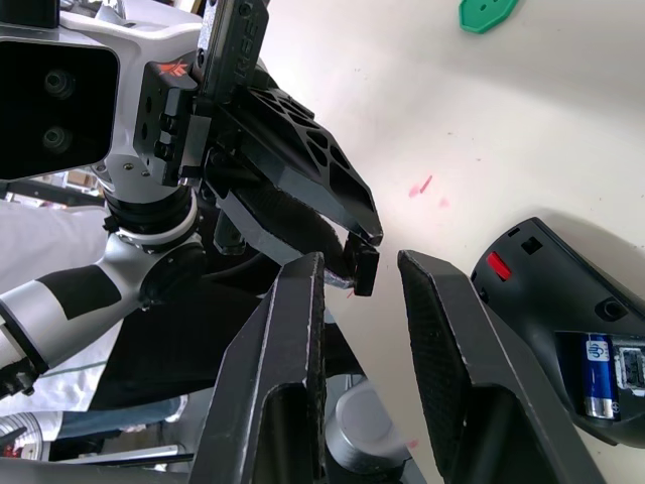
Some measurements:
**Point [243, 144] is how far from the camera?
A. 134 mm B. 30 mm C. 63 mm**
A

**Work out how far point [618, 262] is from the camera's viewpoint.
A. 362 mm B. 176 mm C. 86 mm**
B

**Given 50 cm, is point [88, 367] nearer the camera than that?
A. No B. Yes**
A

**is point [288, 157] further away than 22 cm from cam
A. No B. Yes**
A

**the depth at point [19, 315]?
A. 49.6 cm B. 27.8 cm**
B

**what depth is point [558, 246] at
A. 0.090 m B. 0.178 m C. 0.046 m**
B

